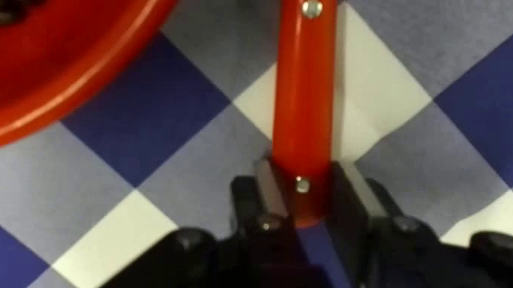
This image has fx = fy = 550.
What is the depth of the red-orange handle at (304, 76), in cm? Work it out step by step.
True size ≈ 1.6 cm
Edges: (277, 75), (334, 78)
Size in the image = sqrt((334 - 277)^2 + (78 - 75)^2) = 57 px
Depth = focal length * true size / size in the image = 550 * 1.6 / 57 = 15.4 cm
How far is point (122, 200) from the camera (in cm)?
17.8
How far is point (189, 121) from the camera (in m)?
0.167
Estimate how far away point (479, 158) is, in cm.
16.7
